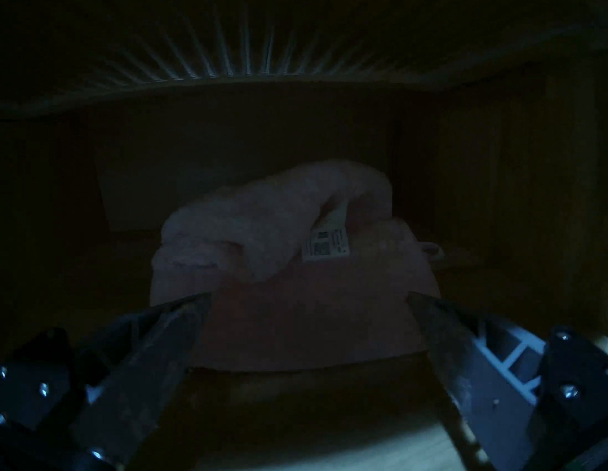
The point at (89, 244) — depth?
Depth: 281 mm.

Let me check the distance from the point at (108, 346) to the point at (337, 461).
approx 90 mm

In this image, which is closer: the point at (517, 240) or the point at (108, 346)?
The point at (108, 346), it seems.

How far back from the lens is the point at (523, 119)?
Its depth is about 169 mm.

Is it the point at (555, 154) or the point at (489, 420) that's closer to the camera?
The point at (489, 420), it seems.

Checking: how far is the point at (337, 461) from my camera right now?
The depth is 93 mm.

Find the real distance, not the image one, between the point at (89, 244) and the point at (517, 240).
Straight line: 420 mm.

